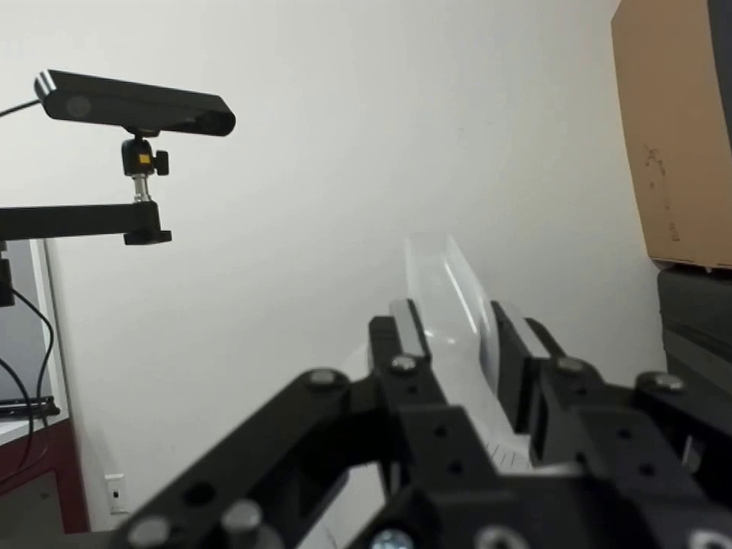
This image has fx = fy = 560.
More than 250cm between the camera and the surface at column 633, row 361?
nope
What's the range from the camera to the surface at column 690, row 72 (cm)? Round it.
88
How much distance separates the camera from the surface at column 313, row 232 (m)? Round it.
1.38
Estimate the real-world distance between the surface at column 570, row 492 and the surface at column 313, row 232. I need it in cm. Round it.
130
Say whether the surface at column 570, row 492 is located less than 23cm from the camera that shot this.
yep
